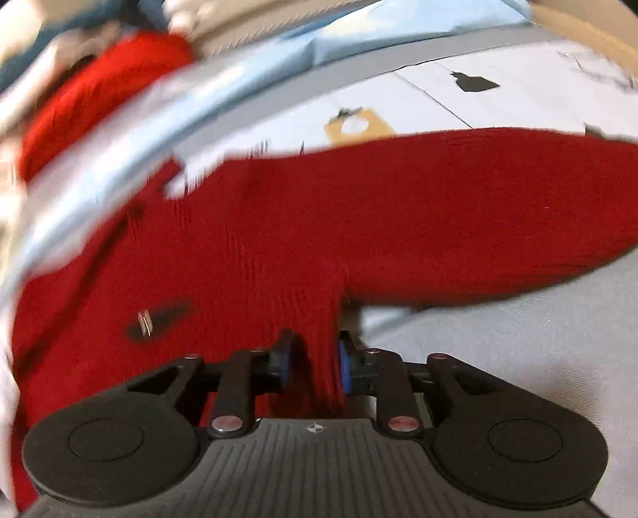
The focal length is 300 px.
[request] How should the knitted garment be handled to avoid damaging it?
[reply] Grip gently, without stretching the knit.
[request] Work out how far the sweater at (319, 222) is from the camera's viewpoint. Report lengths in m. Use a full sentence.
[reply] The sweater at (319, 222) lies at roughly 0.196 metres from the camera.
[request] How much distance separates the camera from point (363, 306), in m? Use a full sentence.
[reply] The camera is separated from point (363, 306) by 0.166 metres.
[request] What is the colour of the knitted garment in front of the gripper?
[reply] Dark red.
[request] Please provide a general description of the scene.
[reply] A gripper with two jaws is positioned over a knitted garment that is spread across a light-coloured surface. Other fabrics lie bunched towards the upper left, and a white area with printed shapes is visible behind the garment.
